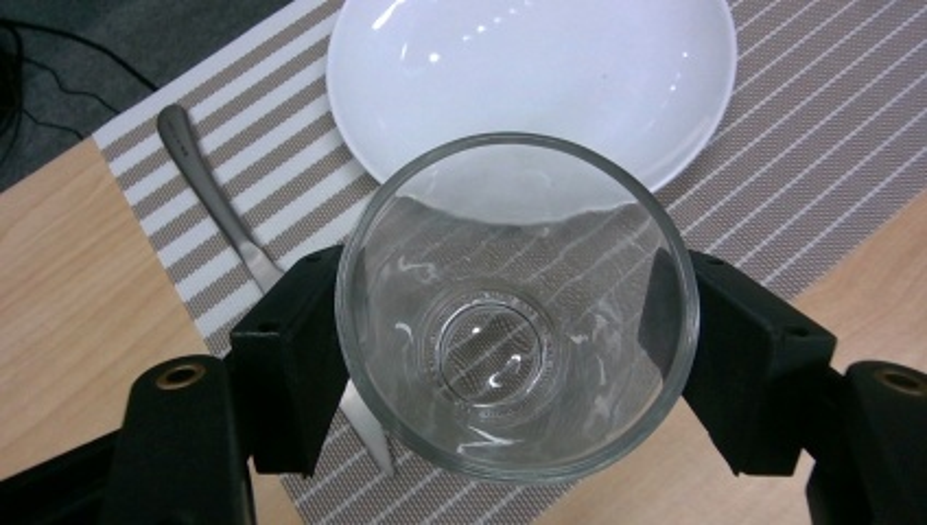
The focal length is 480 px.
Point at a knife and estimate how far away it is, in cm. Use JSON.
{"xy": [175, 130], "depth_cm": 25.8}
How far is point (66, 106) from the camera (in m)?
1.151
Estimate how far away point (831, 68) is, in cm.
23.0
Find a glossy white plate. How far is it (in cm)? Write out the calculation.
Location: (604, 73)
Opposite edges: (329, 95), (729, 95)
Size in the image = 729 - 329 = 400 px
Actual size ≈ 19.1 cm
Depth = focal length * actual size / size in the image = 480 * 19.1 / 400 = 22.9 cm
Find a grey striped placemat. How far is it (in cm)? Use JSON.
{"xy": [810, 169], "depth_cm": 21.6}
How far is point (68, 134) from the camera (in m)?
1.125
